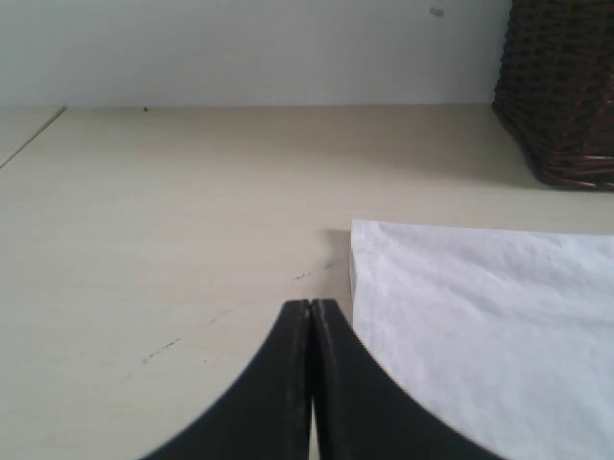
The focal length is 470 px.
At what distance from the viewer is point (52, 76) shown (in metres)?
0.67

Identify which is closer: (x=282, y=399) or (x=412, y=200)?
(x=282, y=399)

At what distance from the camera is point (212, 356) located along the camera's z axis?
32.3 cm

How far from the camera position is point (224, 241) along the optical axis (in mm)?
427

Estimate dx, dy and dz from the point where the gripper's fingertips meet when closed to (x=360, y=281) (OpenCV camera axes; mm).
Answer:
(42, 26, 257)

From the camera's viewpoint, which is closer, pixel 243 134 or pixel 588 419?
pixel 588 419

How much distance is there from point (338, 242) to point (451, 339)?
132 mm

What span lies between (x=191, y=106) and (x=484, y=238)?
1.525 feet

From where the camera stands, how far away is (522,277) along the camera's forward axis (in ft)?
1.18

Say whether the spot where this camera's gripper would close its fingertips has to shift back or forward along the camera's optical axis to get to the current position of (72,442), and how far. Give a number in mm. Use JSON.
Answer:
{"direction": "forward", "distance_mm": 156}

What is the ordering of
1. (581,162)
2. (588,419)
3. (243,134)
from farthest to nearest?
(243,134)
(581,162)
(588,419)

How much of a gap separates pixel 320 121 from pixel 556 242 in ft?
1.14

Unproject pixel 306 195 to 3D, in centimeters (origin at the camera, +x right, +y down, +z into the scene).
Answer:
(0.1, -1.3, 48.4)

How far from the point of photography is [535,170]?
0.51 meters

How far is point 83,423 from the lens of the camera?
286 mm

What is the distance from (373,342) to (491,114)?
0.43 metres

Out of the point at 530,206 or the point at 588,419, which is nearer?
the point at 588,419

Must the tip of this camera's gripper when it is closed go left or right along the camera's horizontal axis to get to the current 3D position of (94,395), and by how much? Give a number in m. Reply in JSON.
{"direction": "left", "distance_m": 0.135}

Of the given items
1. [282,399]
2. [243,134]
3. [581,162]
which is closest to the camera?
[282,399]

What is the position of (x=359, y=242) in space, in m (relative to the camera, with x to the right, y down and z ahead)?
(0.047, 0.030, 0.414)

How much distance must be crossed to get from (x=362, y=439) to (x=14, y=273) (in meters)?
0.42

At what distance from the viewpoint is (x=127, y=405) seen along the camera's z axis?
0.29m

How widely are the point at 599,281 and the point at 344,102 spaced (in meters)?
0.42

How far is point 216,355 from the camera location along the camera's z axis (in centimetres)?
32.3

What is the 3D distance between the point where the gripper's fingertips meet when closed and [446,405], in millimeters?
205

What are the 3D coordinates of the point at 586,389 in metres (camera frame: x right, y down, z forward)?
(0.170, 0.109, 0.288)

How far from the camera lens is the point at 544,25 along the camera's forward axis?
0.48 meters
